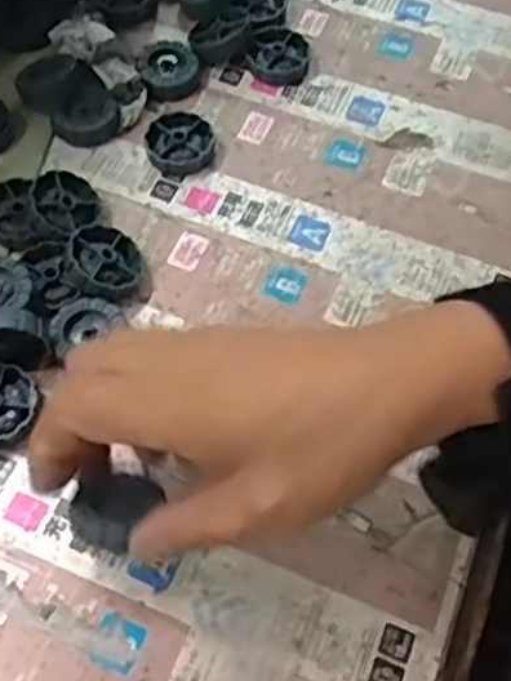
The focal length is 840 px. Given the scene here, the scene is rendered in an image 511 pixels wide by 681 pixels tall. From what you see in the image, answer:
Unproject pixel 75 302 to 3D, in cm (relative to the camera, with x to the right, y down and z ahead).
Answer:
(-9.0, -1.9, 41.8)

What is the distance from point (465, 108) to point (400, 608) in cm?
28.7

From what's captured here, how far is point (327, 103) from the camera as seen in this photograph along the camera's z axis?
1.624 feet

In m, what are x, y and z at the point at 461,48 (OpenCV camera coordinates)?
(0.126, -0.179, 0.511)

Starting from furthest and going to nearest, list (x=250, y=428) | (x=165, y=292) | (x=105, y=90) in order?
(x=105, y=90), (x=165, y=292), (x=250, y=428)

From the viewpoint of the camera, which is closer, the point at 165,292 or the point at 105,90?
the point at 165,292

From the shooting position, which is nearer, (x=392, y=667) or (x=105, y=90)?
(x=392, y=667)

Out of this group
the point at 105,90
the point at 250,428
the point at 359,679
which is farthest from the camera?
the point at 105,90

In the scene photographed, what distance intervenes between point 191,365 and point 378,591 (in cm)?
14.3

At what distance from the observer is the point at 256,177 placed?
1.556 ft

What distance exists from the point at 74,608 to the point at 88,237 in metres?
0.176

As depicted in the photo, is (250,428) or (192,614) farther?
(192,614)

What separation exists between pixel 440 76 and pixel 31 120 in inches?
9.56

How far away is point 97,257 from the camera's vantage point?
1.384ft

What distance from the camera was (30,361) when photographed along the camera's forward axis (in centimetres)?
39.9

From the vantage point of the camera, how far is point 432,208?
46.8cm

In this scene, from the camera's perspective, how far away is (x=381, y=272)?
446 millimetres

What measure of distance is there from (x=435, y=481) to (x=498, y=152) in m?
0.220

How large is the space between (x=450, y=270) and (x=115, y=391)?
21.8 centimetres

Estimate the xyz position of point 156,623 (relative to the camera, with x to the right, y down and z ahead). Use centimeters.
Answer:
(-4.1, 11.8, 35.9)

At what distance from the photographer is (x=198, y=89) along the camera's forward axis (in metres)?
0.500

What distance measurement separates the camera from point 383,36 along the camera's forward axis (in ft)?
1.698

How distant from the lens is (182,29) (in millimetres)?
517
